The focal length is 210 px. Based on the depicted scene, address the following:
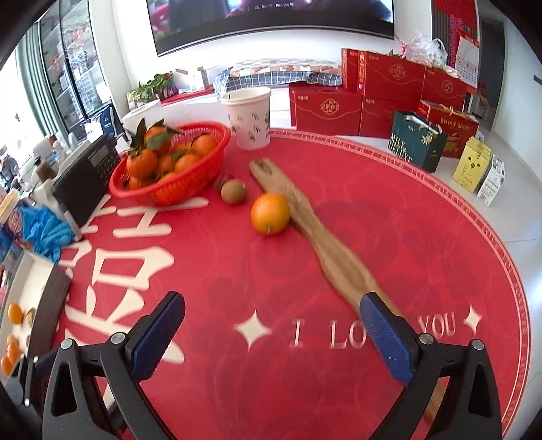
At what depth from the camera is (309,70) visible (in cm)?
111.5

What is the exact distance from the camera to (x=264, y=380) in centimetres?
11.0

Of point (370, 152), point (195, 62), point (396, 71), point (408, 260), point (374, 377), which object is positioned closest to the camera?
point (374, 377)

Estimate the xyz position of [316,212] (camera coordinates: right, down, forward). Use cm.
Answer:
(4.5, -0.8, 20.7)

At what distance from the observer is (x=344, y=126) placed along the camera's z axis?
115.9cm

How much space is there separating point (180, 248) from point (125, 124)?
0.888 ft

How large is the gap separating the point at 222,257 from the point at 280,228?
0.057m

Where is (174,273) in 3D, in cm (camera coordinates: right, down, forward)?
(-8.7, 4.8, 17.4)

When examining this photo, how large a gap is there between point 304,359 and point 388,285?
8.8cm

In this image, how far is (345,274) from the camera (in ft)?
0.490

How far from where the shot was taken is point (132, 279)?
0.565 ft

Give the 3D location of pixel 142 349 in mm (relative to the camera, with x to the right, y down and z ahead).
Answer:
(-50, 49, 59)

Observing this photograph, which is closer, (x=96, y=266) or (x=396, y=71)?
(x=96, y=266)

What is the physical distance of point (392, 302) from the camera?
0.446ft

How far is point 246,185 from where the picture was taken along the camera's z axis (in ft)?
0.813

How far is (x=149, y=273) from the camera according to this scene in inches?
6.93

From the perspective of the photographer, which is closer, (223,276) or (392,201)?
(223,276)

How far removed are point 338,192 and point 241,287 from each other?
0.144 meters

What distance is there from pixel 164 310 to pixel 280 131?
1.074 feet

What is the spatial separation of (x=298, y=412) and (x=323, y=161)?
0.271m

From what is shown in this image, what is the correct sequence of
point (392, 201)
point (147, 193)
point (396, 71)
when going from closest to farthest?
point (147, 193), point (392, 201), point (396, 71)

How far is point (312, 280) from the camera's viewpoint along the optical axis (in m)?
0.158
